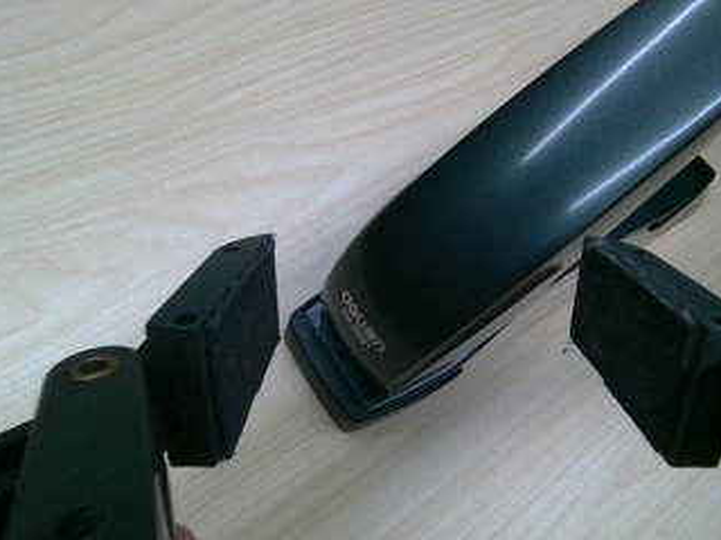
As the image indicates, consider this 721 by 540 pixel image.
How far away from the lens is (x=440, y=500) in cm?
16.7

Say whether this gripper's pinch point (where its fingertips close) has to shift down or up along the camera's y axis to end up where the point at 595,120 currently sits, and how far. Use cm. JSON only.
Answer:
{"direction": "up", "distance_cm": 4.0}

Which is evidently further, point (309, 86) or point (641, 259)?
point (309, 86)

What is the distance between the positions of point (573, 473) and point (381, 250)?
11.7 centimetres

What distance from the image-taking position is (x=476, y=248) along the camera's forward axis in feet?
0.409

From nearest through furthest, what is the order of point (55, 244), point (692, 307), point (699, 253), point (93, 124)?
point (692, 307) < point (55, 244) < point (93, 124) < point (699, 253)

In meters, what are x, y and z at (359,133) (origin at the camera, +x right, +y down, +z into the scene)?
(0.000, -0.065, 0.233)

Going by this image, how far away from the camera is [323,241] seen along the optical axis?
204 mm

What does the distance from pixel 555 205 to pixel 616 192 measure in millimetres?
16

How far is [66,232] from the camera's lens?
19.0cm

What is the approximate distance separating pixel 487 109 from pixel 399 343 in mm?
166

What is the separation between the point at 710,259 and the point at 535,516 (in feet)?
0.526

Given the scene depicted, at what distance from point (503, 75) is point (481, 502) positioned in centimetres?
21.9

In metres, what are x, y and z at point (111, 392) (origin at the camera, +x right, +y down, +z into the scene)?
(-0.034, 0.017, 0.069)

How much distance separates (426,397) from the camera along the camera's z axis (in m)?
0.179

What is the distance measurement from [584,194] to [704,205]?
0.594 feet

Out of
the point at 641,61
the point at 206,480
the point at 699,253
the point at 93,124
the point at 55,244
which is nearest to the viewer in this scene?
the point at 641,61

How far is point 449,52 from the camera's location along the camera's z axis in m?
0.269

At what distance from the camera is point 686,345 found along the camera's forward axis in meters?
0.070

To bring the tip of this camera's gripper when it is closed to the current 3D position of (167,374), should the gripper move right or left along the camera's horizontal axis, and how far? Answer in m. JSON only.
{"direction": "left", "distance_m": 0.047}

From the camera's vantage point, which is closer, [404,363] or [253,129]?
[404,363]

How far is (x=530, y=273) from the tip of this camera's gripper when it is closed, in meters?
0.031

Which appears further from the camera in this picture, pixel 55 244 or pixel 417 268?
pixel 55 244

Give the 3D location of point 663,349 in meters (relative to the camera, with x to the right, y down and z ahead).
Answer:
(0.048, 0.013, 0.075)

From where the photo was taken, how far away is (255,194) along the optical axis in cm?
21.0

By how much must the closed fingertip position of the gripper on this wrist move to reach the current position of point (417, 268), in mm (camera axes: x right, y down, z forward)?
(-2, -2, 20)

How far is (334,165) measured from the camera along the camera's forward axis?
0.223 m
